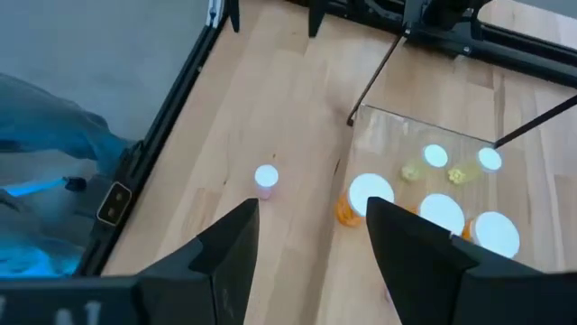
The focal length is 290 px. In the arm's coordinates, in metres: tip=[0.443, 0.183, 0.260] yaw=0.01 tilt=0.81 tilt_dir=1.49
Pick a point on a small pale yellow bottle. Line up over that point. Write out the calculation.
Small pale yellow bottle: pixel (470, 170)
Going straight down, the gripper lands at: (274, 273)
Offset right in the image ≈ 0.222 m
Offset up in the image ≈ 0.110 m
Image right, in the arm's axes = (cos(yaw), sin(yaw)) = (cos(0.01), sin(0.01)) = (1.000, 0.010)
Image up, in the arm's axes = (-sin(yaw), cos(yaw)) = (-0.010, 1.000)
Move = offset right × image right + offset up × image up = 0.222 × (1.000, 0.010) + 0.110 × (-0.010, 1.000) = (0.221, 0.112) m
New position = tip + move = (0.443, 0.183) + (0.221, 0.112) = (0.664, 0.295) m
Length of the move = √(0.221² + 0.112²) = 0.248 m
Lined up to begin with (within 0.02 m)? 0.248 ≥ 0.02, so no
